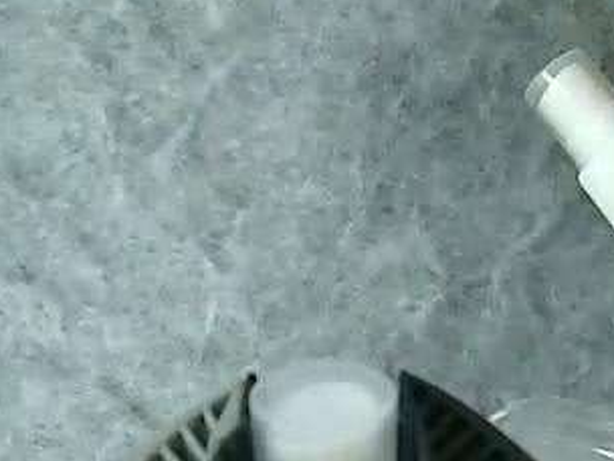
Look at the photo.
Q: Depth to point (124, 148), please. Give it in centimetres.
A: 23.1
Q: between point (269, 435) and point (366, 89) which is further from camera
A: point (366, 89)
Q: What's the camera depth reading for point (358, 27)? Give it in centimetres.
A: 22.4
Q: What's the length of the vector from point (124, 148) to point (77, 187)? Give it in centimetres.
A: 1.5
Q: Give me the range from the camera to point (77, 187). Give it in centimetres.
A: 23.3
